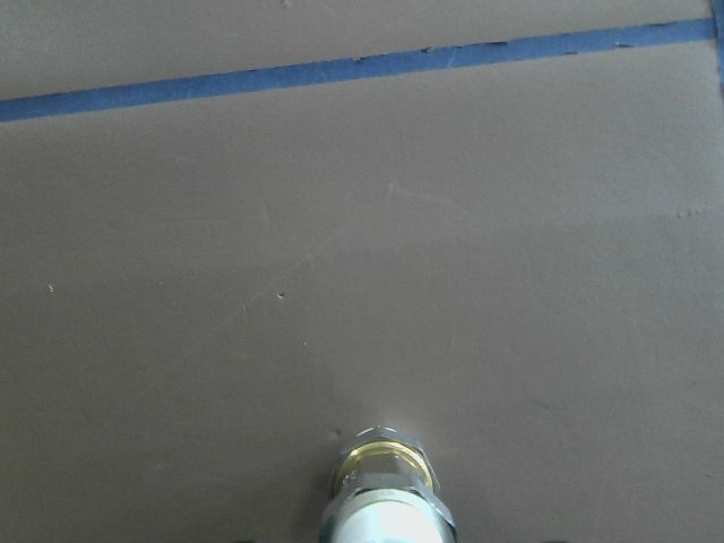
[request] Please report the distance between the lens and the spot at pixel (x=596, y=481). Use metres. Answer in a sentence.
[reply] The camera is separated from the spot at pixel (x=596, y=481) by 0.233 m.
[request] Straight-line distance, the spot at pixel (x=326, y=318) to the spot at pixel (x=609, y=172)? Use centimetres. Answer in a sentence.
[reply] The estimated distance from the spot at pixel (x=609, y=172) to the spot at pixel (x=326, y=318) is 14.3 cm.
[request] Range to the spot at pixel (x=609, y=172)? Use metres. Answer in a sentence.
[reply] Looking through the camera, the spot at pixel (x=609, y=172) is about 0.236 m away.
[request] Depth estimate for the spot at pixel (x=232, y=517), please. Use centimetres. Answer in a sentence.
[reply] The depth of the spot at pixel (x=232, y=517) is 23.2 cm.
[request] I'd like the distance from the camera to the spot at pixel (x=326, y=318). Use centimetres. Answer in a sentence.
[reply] From where the picture was taken, the spot at pixel (x=326, y=318) is about 23.4 cm away.
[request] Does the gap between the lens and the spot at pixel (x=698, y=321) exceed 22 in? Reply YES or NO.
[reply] NO
